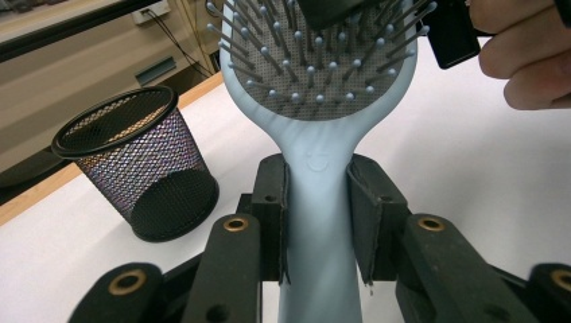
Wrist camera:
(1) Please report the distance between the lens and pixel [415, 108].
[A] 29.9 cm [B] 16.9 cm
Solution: A
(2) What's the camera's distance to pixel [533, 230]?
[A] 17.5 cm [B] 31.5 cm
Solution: A
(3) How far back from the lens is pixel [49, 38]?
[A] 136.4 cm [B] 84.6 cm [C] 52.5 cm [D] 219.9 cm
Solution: B
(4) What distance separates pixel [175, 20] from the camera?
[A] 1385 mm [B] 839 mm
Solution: A
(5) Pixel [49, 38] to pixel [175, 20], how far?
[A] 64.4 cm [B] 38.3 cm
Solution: A
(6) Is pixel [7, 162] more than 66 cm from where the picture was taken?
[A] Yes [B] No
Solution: A
